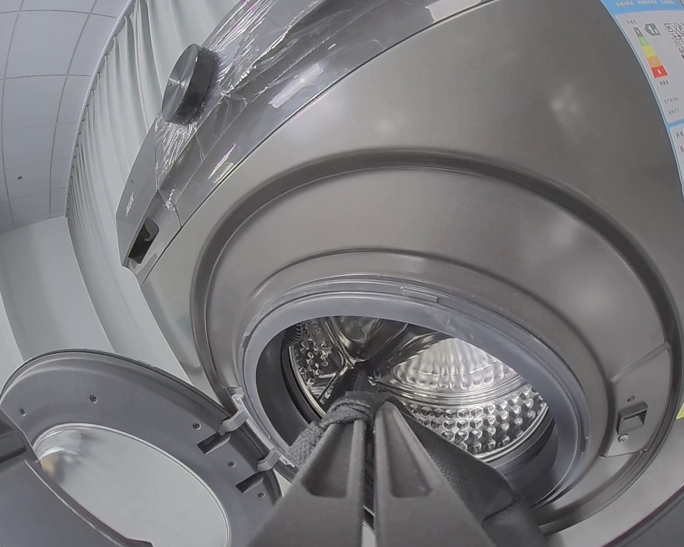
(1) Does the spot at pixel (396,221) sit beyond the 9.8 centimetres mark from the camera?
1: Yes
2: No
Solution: 1
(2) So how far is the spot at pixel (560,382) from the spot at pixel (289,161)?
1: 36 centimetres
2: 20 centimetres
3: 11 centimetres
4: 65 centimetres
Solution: 2
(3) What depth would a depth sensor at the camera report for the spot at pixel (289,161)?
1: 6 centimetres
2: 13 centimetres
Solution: 2
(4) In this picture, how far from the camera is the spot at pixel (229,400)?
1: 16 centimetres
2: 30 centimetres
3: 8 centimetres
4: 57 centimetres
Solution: 2
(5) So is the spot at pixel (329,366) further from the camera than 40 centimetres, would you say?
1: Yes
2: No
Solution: 1
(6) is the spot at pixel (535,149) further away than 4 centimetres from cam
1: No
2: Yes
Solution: 2
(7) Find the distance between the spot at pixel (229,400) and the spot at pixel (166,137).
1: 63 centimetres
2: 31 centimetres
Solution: 2
